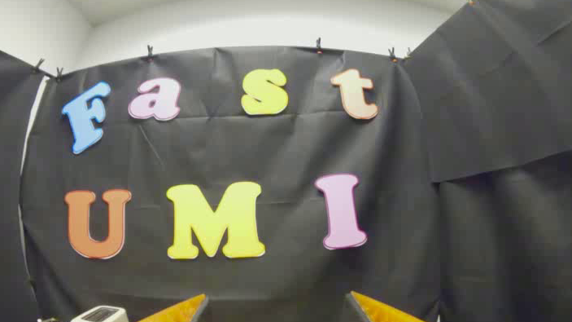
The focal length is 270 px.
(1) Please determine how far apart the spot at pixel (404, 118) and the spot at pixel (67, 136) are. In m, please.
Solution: 1.484
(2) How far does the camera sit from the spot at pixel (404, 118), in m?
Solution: 1.090
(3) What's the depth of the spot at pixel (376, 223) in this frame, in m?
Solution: 0.948
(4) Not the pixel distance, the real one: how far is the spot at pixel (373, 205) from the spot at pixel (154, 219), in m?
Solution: 0.849
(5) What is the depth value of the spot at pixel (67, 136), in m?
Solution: 0.839
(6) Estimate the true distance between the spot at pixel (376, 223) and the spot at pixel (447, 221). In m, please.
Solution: 0.294
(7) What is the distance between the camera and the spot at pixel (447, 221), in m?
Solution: 0.861
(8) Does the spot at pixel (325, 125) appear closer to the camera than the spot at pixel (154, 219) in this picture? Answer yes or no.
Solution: No.
